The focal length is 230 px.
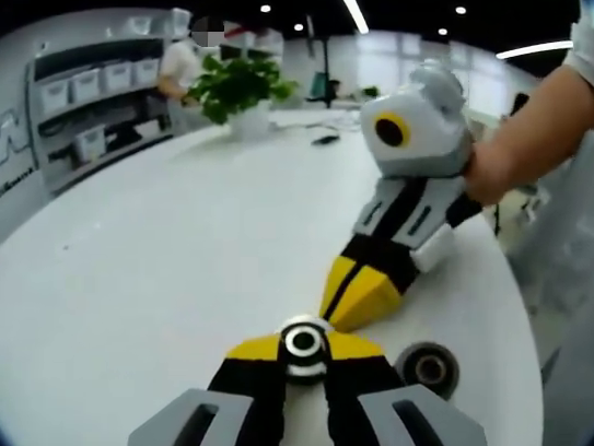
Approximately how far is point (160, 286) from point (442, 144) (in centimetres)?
25.4

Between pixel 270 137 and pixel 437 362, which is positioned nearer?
pixel 437 362

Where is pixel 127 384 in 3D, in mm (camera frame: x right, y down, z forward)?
(-119, 111, 99)

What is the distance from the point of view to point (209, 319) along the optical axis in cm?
15.5

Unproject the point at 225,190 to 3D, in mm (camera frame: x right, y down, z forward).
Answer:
(-114, -52, 359)

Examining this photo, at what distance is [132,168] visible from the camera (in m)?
0.607

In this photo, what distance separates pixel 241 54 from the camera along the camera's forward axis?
2893mm

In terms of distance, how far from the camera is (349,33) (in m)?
3.801

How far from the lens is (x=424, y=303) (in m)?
0.155

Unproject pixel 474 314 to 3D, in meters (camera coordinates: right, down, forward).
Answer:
(0.142, 0.072, 0.136)

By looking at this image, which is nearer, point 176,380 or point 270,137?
point 176,380

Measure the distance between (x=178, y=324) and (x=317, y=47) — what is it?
5401mm

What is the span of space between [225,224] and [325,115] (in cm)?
120.6

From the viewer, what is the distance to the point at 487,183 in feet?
0.489

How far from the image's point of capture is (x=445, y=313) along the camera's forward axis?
0.472 feet

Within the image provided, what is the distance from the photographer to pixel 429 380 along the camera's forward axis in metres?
0.087

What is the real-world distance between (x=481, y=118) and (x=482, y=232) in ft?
17.503

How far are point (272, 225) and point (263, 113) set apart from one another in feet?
1.987

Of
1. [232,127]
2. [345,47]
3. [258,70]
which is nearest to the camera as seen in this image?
[258,70]

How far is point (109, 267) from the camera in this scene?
0.205 metres

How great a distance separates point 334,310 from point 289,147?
523 millimetres

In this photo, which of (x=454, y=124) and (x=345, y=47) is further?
(x=345, y=47)

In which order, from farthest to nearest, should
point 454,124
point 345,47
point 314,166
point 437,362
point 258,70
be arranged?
point 345,47 > point 258,70 > point 314,166 > point 454,124 > point 437,362
